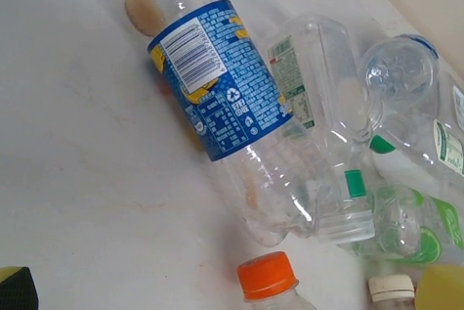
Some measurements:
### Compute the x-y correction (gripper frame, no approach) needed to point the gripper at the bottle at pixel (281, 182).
32 mm to the right and 39 mm down.

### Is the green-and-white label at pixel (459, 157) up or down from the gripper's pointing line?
Down.

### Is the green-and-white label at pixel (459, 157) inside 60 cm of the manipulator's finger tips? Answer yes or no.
Yes.

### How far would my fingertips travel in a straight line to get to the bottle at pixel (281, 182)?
121 mm.

